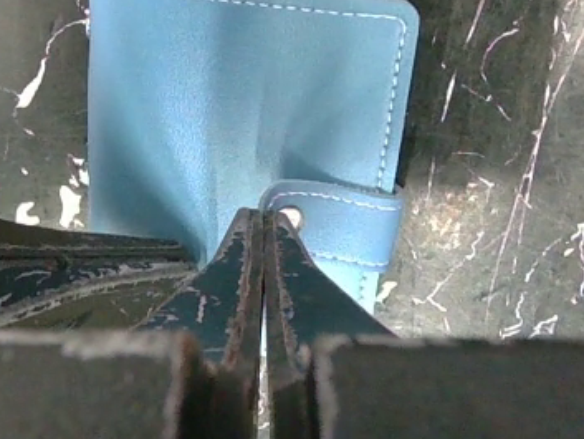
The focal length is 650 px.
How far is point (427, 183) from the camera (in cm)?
16.6
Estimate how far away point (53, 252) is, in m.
0.14
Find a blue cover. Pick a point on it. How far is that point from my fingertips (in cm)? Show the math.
Where the fingertips would meet: pixel (265, 230), depth ≈ 14.9 cm
Blue cover: pixel (242, 96), depth ≈ 15.3 cm
Ahead = object depth − fingertip depth = 15.3 − 14.9 = 0.4 cm
Right of the fingertips ≈ -0.5 cm
Down from the fingertips ≈ -3.1 cm
Total distance = √(ahead² + right² + down²) = √(0.4² + (-0.5)² + (-3.1)²) = 3.2 cm
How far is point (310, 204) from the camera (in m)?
0.16
